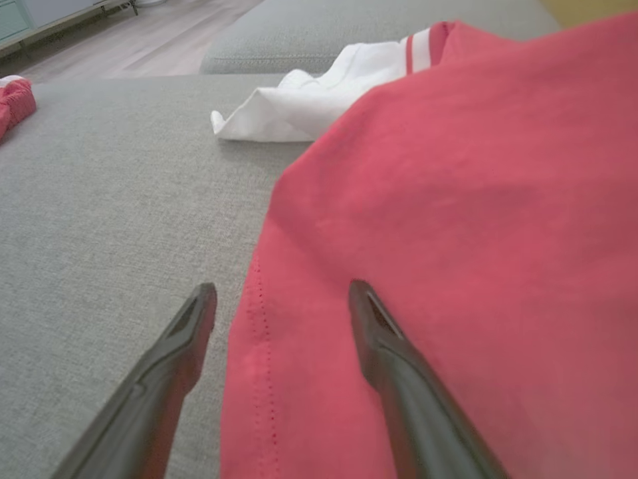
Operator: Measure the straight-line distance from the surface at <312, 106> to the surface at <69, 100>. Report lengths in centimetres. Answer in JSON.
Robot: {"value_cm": 29}
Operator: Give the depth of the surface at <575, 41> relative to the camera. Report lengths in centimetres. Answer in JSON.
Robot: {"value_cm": 11}
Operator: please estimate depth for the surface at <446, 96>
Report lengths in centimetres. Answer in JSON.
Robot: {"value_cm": 12}
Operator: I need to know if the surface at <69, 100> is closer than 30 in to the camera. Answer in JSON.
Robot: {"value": true}
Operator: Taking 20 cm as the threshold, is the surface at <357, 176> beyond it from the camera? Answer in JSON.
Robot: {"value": false}
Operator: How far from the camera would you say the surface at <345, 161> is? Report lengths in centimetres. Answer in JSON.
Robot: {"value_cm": 12}
